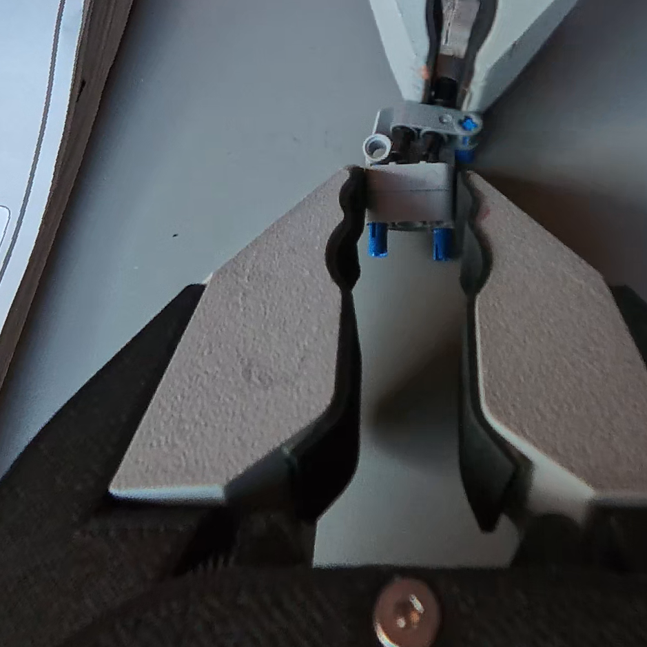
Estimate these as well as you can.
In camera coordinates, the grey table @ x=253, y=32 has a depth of 0.16 metres.
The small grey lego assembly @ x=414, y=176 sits 0.13 metres from the camera.
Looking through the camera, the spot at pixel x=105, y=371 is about 0.09 metres away.
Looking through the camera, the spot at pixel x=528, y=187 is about 0.14 metres away.
